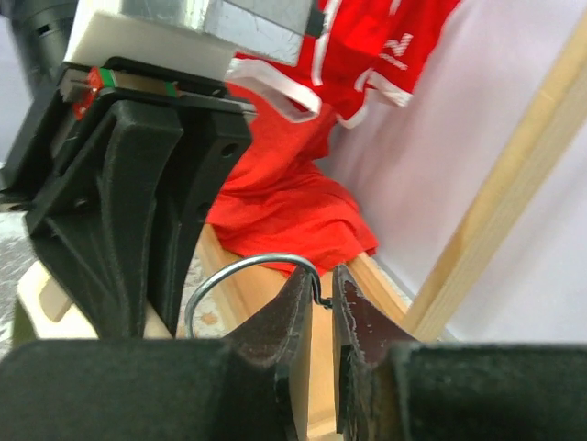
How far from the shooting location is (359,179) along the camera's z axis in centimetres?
74.8

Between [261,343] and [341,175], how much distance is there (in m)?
0.726

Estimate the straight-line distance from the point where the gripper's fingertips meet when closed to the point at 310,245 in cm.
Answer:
47.5

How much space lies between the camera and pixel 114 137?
0.134 metres

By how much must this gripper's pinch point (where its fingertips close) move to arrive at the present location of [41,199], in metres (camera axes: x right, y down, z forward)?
(-0.116, -0.028, 0.026)

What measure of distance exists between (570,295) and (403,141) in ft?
1.090

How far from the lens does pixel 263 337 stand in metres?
0.079

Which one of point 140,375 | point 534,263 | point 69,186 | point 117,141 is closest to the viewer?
point 140,375

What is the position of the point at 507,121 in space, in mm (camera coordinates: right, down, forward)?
(283, -130, 504)

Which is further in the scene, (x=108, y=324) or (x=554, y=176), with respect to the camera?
(x=554, y=176)

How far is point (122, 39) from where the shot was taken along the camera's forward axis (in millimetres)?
131

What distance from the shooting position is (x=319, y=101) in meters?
0.470

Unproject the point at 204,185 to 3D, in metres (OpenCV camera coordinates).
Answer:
(-0.037, -0.015, 0.173)

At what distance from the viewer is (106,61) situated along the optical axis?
13.6cm

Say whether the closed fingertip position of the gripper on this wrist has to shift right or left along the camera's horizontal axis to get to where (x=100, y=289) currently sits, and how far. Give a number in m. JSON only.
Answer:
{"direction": "left", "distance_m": 0.094}

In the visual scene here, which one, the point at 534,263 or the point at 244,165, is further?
the point at 244,165

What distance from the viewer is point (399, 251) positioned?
0.689 meters

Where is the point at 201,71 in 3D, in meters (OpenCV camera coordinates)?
(-0.036, -0.058, 0.158)

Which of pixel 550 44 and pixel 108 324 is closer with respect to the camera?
pixel 108 324

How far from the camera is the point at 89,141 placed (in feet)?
0.476

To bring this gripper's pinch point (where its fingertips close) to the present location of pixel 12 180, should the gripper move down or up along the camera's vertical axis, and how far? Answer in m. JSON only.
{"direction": "up", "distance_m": 0.035}

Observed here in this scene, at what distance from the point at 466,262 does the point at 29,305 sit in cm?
29.1

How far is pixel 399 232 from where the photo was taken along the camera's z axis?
2.241ft

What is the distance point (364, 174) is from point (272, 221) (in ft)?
0.664

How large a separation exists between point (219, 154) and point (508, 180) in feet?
0.661

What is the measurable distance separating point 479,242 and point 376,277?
302 mm

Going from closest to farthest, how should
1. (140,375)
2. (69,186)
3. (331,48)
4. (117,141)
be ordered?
1. (140,375)
2. (117,141)
3. (69,186)
4. (331,48)
